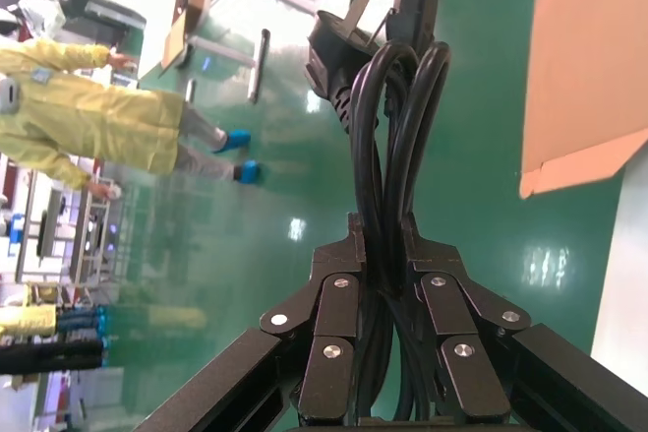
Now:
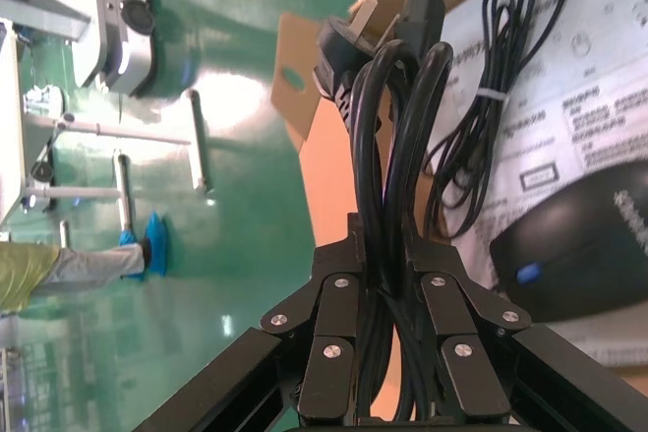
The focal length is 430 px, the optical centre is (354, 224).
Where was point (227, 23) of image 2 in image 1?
out of view
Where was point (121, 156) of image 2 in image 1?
[264, 30]
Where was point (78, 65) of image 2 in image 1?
out of view
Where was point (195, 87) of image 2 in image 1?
out of view
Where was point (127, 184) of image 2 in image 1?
[263, 56]
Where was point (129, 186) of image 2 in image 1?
[264, 59]
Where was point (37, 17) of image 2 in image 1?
out of view
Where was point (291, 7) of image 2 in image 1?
out of view
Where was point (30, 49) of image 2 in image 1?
out of view
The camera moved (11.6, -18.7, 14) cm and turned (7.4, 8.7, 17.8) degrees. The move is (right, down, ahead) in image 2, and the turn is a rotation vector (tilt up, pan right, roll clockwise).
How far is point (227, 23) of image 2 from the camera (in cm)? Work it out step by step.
Same point in image 1: out of view, so can't triangulate
Depth by eye ≈ 184.3 cm
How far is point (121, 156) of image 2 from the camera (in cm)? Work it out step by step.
Same point in image 1: (264, 30)
Lens distortion: small
Corrected for the turn = (264, 30) rotated by (-7.4, -8.7, -17.8) degrees = (152, 131)
Parallax in x = 152 - 121 = 31 px
Pixels from centre = 152 - 354 = -202 px
Depth = (focal length * move right - pixels from centre * move ahead) / parallax = (430 * 11.6 - (-202) * 14) / 31 = (4988 - (-2828)) / 31 = 7816 / 31 = 252.1 cm
